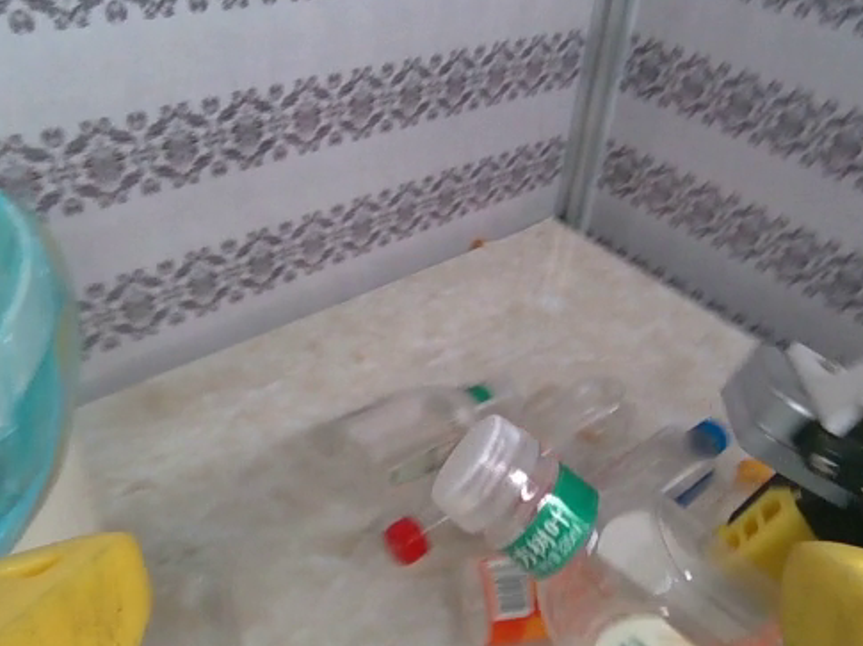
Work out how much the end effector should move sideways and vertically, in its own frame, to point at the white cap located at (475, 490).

The gripper should go 0.4 cm right and 8.8 cm down.

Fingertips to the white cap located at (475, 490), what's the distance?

I'd put it at 15.0 cm.

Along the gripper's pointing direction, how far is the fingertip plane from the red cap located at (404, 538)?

29.5 cm.

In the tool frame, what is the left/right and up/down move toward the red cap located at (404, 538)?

The sideways and vertical offset from the gripper's axis to the red cap located at (404, 538) is 3.9 cm left and 27.4 cm down.

